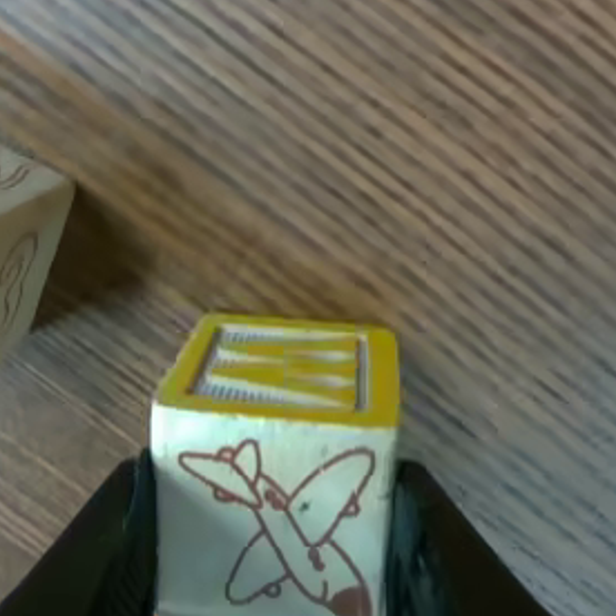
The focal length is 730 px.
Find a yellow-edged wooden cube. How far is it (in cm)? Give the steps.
Pixel: (275, 402)
Edge pixels: (155, 465), (391, 482)
Span in pixels = sqrt((391 - 155)^2 + (482 - 465)^2) = 237 px
True span: about 2.8 cm
Depth = focal length * true span / span in pixels = 730 * 2.8 / 237 = 8.6 cm
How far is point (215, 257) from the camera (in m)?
0.11
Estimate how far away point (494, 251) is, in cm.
10.4
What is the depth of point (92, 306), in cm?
11.7
